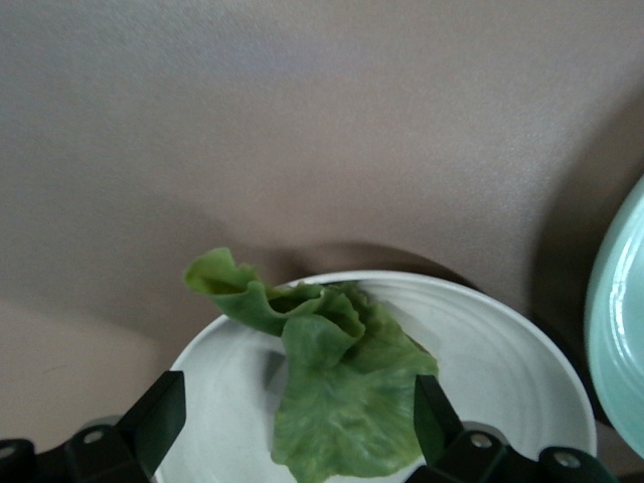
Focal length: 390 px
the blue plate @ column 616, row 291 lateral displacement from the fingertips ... 125 mm right
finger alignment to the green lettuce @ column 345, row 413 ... 19 mm right, 10 mm down
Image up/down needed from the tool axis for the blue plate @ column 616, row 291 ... up
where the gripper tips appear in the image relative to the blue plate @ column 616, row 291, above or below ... below
